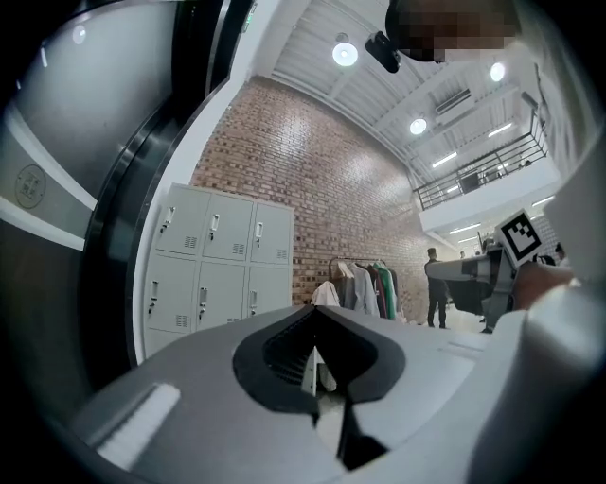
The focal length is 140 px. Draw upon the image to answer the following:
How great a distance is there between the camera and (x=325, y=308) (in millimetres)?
99

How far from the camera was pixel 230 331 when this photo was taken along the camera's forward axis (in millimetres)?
64

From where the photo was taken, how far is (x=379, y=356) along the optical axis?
0.150ft

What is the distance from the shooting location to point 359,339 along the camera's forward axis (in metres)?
0.061

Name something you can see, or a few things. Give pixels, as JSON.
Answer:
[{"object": "lockers", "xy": [222, 268]}, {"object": "person", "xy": [437, 287]}]

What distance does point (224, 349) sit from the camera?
0.163 ft

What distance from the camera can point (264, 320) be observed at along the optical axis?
0.257 feet

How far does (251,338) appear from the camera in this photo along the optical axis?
60 mm

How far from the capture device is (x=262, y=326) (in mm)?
72
